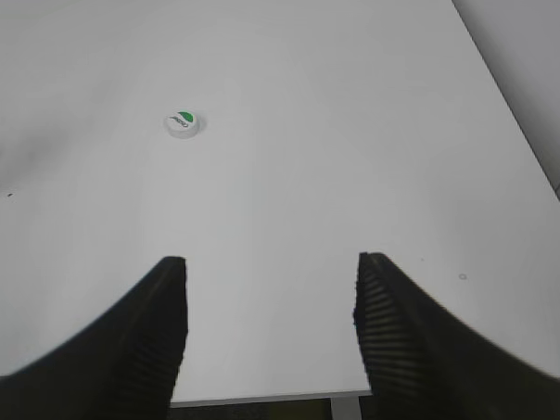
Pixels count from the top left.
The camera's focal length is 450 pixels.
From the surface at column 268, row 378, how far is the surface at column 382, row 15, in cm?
Best guess: 48.2 centimeters.

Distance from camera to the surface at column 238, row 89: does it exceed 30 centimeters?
Yes

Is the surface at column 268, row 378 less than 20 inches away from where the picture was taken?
Yes

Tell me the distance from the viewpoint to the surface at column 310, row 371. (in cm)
Around 33.9 centimeters.

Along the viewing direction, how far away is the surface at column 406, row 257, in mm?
Approximately 395 millimeters.

